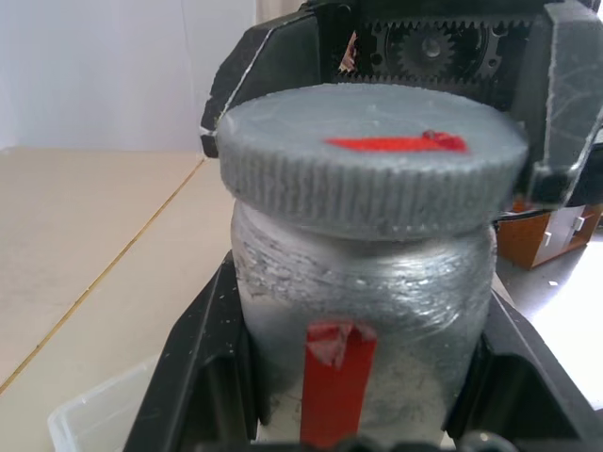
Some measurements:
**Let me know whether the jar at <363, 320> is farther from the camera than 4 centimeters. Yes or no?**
Yes

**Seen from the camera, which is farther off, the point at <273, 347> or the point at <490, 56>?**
The point at <490, 56>

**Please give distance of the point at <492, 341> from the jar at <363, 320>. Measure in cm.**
2.4 centimeters

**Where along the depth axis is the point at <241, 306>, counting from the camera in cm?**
6.6 centimeters

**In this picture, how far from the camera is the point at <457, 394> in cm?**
6.5 centimeters

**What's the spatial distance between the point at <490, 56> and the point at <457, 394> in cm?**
8.8 centimeters

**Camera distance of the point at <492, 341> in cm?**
6.1 centimeters

